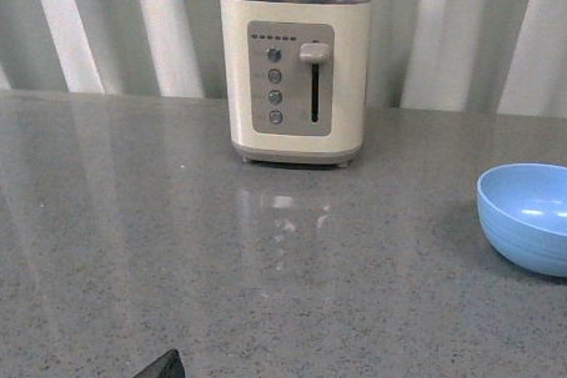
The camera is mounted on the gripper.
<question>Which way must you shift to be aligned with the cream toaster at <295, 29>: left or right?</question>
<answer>It's left for the cream toaster at <295, 29>.</answer>
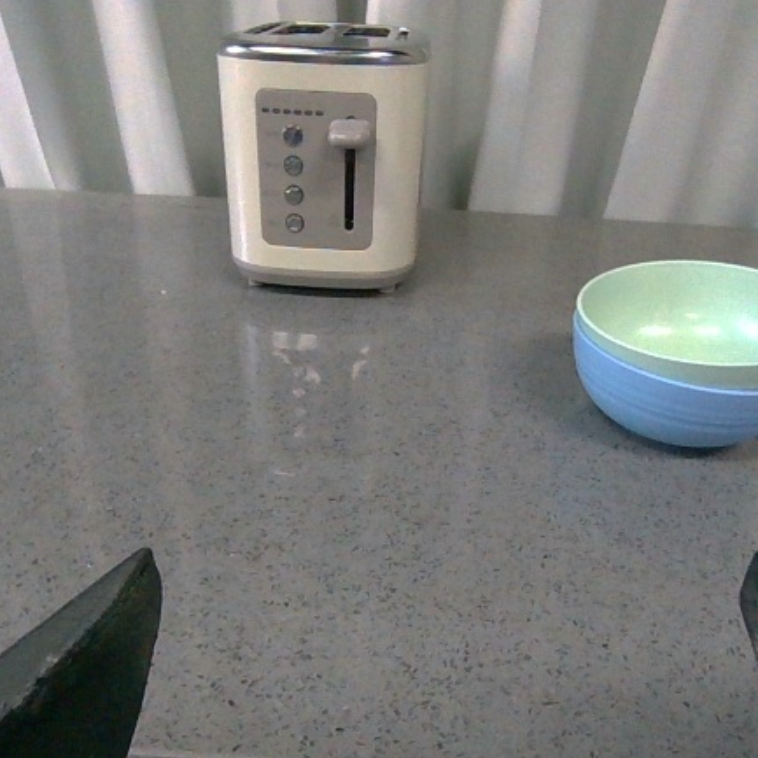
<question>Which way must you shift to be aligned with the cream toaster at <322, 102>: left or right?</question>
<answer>It's left for the cream toaster at <322, 102>.</answer>
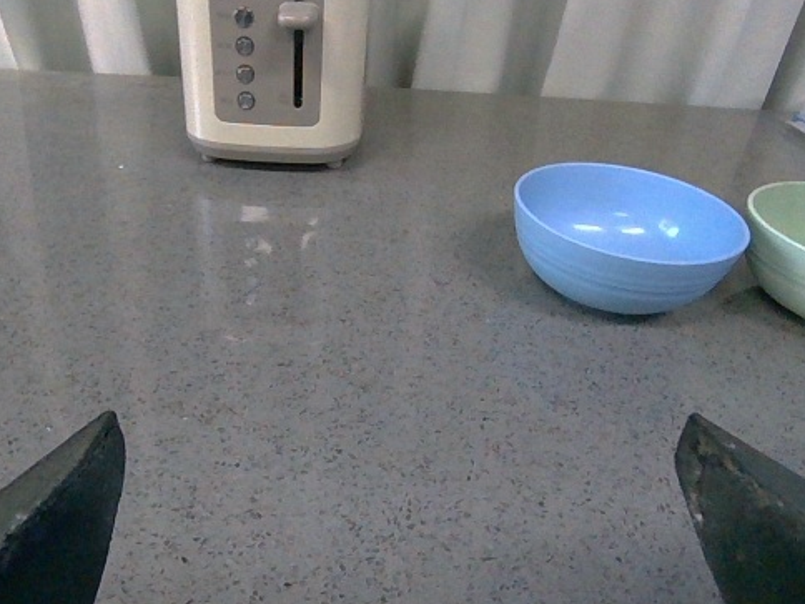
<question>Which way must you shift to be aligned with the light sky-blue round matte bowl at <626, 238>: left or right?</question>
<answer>It's right for the light sky-blue round matte bowl at <626, 238>.</answer>
